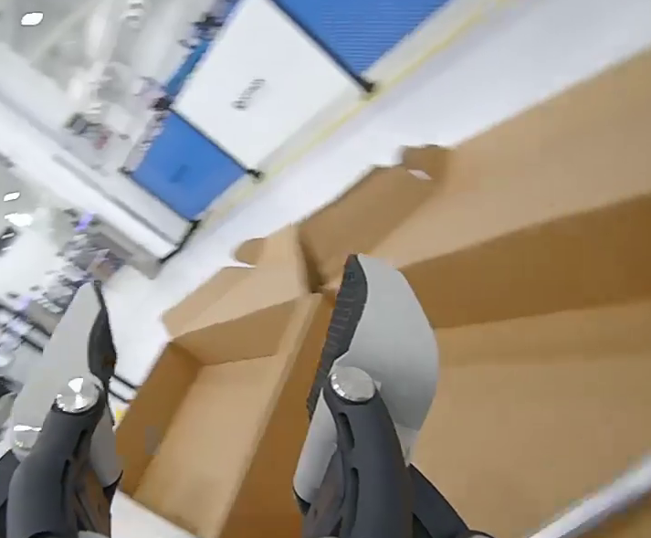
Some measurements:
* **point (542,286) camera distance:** 0.279 m
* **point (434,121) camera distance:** 2.300 m
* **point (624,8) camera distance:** 1.712 m
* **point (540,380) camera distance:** 0.256 m
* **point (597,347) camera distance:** 0.245 m
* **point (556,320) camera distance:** 0.272 m
